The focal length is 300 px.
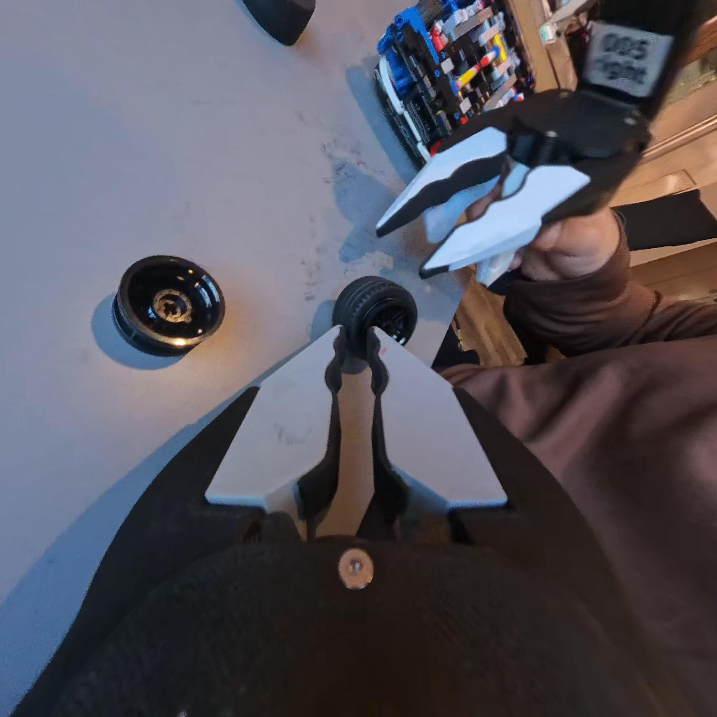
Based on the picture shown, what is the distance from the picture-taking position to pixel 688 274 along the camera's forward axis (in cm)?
445.1

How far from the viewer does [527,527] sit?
59mm

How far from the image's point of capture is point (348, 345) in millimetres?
159

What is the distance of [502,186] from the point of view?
0.21 metres

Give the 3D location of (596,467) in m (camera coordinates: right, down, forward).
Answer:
(0.159, 0.073, 0.201)

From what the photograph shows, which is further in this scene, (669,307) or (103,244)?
(669,307)

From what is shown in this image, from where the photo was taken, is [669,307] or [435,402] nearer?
[435,402]

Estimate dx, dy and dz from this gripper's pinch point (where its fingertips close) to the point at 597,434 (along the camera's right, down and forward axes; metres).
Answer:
(0.173, 0.070, 0.066)

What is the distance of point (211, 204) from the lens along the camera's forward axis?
0.14m

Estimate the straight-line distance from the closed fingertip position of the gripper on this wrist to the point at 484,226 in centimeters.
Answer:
8.5

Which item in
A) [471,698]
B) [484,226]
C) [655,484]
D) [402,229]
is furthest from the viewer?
[402,229]

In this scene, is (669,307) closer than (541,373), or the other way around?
(541,373)

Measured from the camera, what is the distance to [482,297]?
81.91 inches

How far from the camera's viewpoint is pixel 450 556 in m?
0.05

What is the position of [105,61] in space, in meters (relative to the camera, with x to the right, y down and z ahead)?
(-0.099, -0.116, 0.117)

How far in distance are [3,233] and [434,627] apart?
146 millimetres

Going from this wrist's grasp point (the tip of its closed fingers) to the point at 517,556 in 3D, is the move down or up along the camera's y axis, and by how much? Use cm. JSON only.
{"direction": "down", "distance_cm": 5.1}

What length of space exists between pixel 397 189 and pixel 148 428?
0.25m

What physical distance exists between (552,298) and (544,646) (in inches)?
13.60

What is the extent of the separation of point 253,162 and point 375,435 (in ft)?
0.51

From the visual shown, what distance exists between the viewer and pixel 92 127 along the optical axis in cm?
11.0

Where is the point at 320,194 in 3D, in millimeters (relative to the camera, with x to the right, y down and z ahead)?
(-24, -102, 188)

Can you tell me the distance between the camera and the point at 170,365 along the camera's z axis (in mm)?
113

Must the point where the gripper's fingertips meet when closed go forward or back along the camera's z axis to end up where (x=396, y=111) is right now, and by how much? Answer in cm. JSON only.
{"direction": "forward", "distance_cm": 9.4}

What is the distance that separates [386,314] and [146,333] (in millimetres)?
103

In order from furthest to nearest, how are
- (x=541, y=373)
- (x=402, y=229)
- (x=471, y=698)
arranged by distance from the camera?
1. (x=541, y=373)
2. (x=402, y=229)
3. (x=471, y=698)

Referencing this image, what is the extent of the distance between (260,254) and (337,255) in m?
0.05
